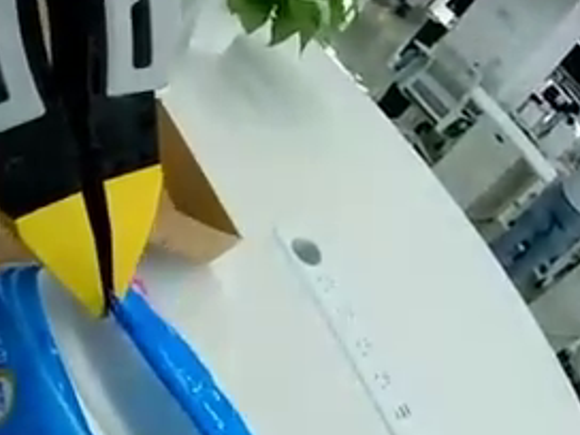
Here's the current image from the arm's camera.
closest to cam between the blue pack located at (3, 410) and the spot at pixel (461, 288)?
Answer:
the blue pack located at (3, 410)
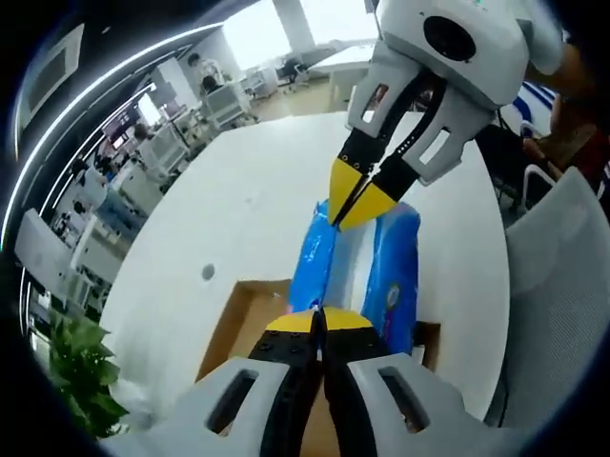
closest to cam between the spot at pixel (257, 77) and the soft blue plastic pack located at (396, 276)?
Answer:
the soft blue plastic pack located at (396, 276)
